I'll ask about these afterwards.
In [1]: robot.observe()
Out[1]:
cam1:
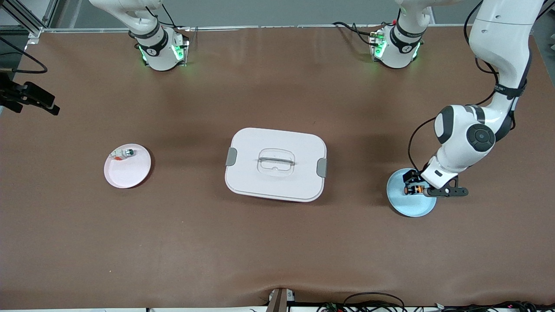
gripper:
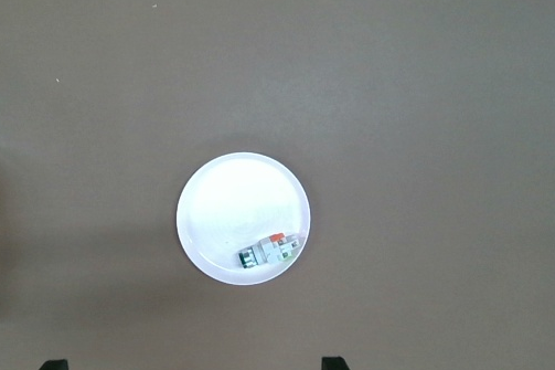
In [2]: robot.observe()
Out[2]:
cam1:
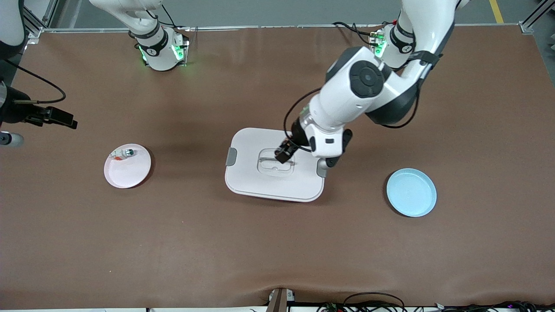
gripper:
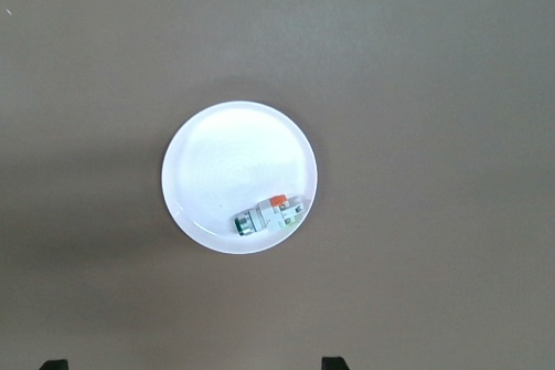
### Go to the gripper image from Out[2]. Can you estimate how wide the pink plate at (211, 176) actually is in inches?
7.3

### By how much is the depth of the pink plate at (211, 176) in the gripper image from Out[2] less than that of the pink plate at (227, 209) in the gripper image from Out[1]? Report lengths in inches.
3.2

